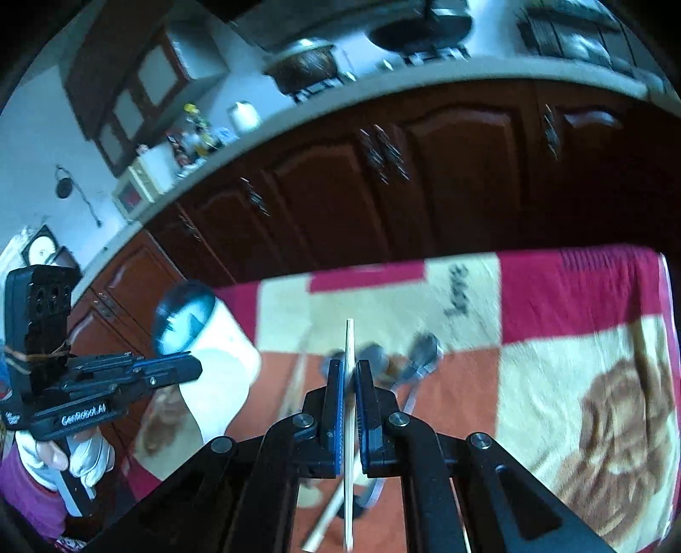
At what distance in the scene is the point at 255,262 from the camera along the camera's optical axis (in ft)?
3.260

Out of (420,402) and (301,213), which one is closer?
(420,402)

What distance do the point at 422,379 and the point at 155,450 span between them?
17.43 inches

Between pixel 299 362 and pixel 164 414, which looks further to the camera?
pixel 164 414

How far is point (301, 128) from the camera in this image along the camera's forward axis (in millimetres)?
547

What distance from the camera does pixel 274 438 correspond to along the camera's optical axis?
7.0cm

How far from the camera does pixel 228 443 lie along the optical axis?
0.213 ft

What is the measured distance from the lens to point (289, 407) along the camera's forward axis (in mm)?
291

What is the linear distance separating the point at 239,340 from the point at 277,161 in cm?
53.7

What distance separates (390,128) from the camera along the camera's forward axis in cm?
49.6

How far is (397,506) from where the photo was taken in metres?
0.176

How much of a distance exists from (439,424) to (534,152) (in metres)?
0.607

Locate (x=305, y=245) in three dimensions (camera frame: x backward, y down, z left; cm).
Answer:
(-85.6, -19.0, 12.6)

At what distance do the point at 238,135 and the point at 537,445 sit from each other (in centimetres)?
106.6

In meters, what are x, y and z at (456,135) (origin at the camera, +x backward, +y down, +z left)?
(-0.461, -0.374, -0.252)

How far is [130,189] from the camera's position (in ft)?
3.446

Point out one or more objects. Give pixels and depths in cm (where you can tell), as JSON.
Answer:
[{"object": "cup", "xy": [225, 327], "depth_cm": 30.8}, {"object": "single pale chopstick", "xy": [349, 336]}]

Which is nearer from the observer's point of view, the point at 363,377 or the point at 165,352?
the point at 363,377
